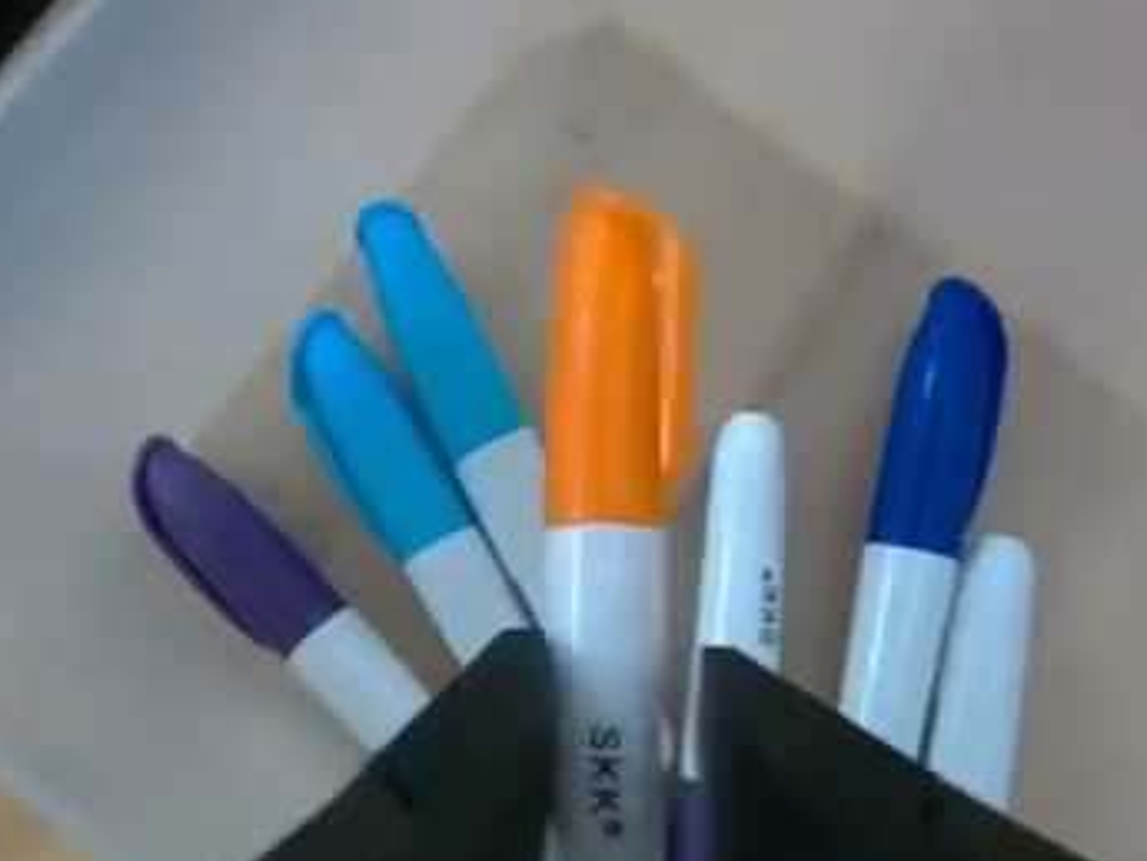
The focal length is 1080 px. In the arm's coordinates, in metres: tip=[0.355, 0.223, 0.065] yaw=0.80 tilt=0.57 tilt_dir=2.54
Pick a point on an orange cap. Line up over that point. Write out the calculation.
Orange cap: at (616, 360)
Spot straight below the gripper: (627, 689)
Gap right in the picture: about 0.000 m
Gap up in the picture: about 0.033 m
Picture right, in the arm's axes = (cos(yaw), sin(yaw)) = (cos(0.80), sin(0.80)) = (0.697, 0.717)
Picture up, in the arm's axes = (-sin(yaw), cos(yaw)) = (-0.717, 0.697)
Move = gap right * picture right + gap up * picture up = 0.000 * (0.697, 0.717) + 0.033 * (-0.717, 0.697) = (-0.024, 0.023) m
Goal = tip + move = (0.355, 0.223) + (-0.024, 0.023) = (0.331, 0.246) m
Length of the move = sqrt((-0.024)^2 + 0.023^2) = 0.033 m
Already lined up (within 0.02 m)? 0.033 >= 0.02, so no
